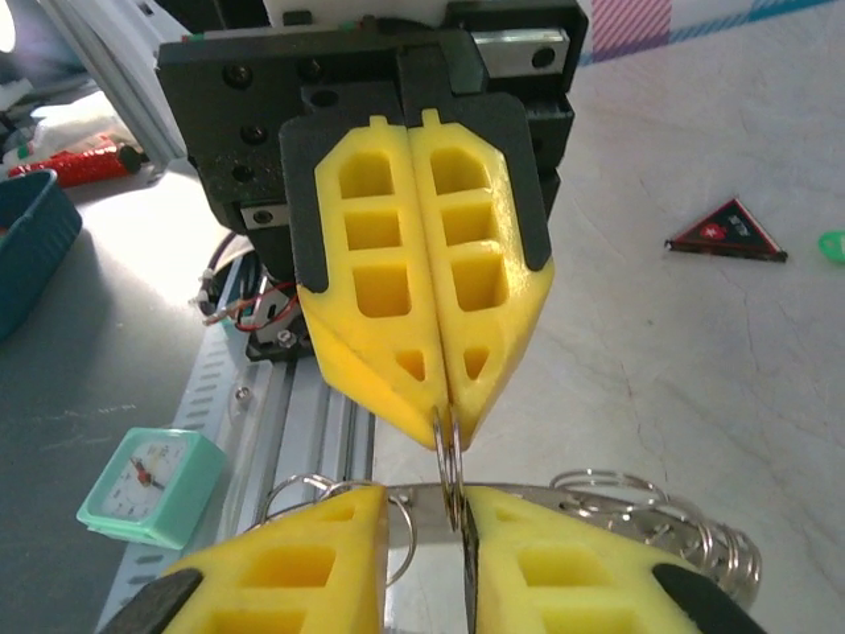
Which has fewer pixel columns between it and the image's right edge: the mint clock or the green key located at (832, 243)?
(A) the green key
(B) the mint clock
(A) the green key
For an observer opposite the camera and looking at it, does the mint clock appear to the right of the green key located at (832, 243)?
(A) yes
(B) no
(A) yes
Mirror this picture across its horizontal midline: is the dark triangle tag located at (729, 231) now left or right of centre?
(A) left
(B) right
(B) right
